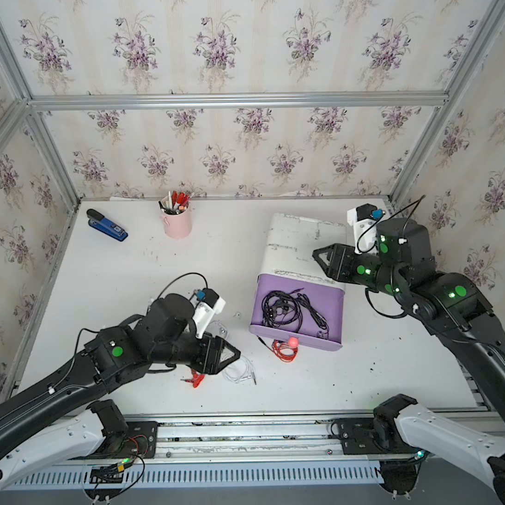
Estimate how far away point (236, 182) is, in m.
1.224
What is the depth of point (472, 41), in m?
0.861
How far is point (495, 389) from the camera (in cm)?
42.3
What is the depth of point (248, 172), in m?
1.188
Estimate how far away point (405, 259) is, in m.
0.495
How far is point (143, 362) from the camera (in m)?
0.519
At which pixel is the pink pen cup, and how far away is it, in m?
(176, 227), 1.123 m
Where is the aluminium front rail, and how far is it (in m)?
(184, 437), 0.763 m
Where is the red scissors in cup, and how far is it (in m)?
(180, 198), 1.062 m
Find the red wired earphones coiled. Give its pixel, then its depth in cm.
(287, 351), 88.0 cm
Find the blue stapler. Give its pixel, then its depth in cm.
(97, 221), 111.8 cm
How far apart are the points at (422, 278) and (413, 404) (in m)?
0.324
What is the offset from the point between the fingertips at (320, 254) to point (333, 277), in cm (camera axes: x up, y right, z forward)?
-3.3, -0.6, -10.4
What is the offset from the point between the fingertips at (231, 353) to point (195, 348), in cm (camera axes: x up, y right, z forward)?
3.9, -6.6, -8.1
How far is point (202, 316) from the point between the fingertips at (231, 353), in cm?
11.2
